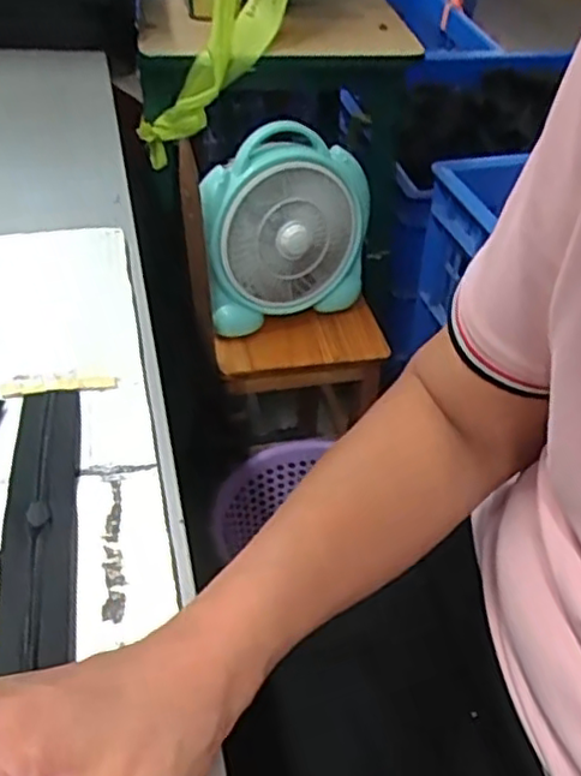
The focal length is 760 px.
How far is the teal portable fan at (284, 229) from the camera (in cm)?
94.5
